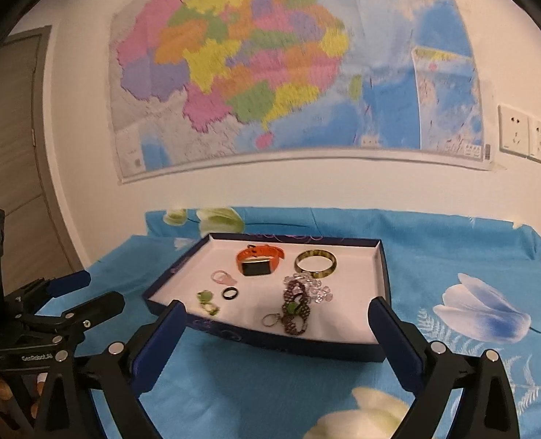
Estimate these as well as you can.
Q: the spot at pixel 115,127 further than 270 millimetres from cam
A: yes
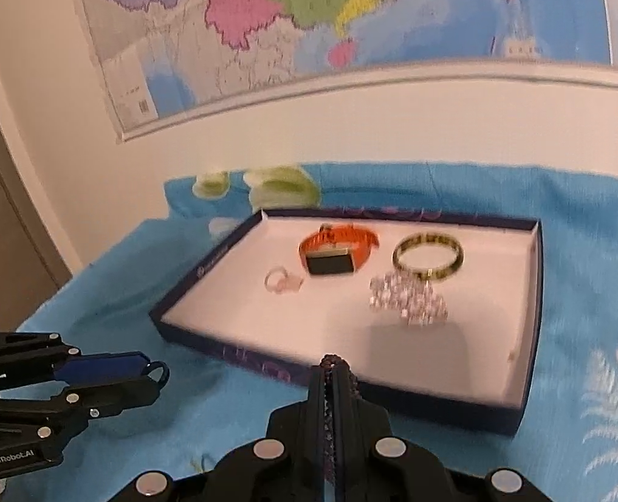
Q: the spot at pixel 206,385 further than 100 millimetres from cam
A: yes
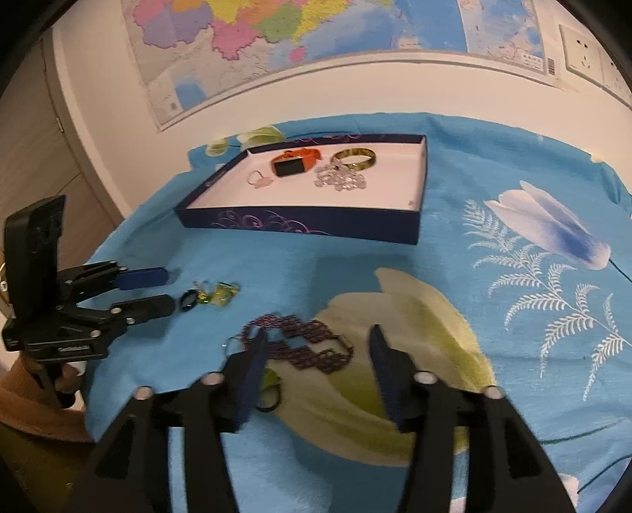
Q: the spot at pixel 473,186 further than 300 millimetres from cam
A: no
